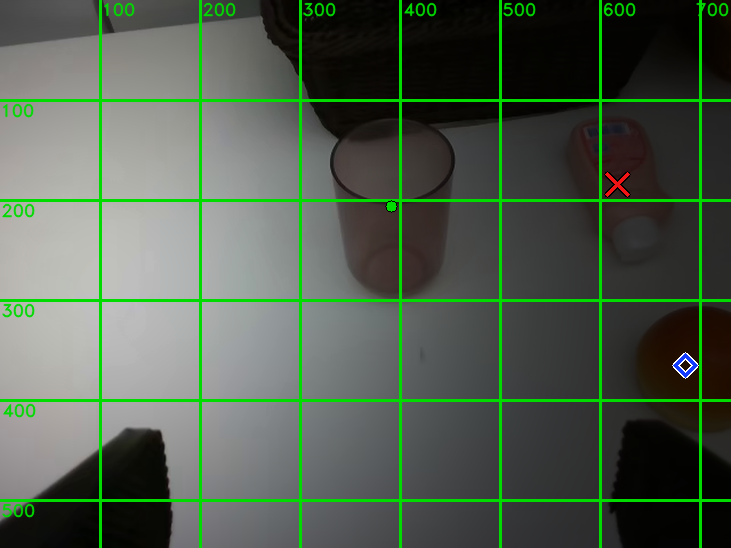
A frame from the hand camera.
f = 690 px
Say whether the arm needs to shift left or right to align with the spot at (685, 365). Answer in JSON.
{"answer": "right"}
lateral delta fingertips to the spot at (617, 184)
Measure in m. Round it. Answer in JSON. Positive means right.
{"right_m": 0.15}
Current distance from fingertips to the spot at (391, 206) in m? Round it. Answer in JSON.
{"answer_m": 0.24}
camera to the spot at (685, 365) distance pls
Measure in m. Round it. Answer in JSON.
{"answer_m": 0.35}
